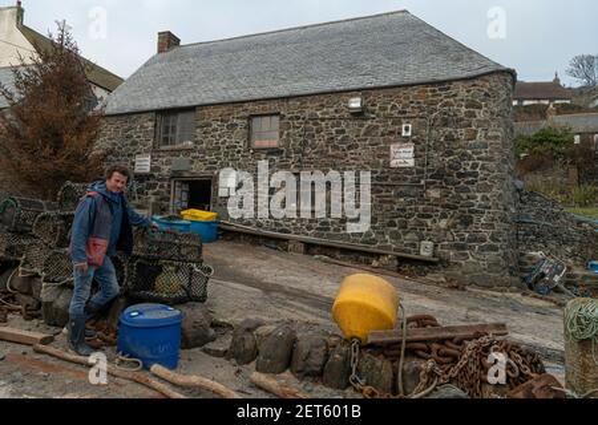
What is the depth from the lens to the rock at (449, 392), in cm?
355.1
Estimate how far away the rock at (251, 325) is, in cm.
479.7
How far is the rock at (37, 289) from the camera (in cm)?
562.9
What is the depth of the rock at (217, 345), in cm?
478.9
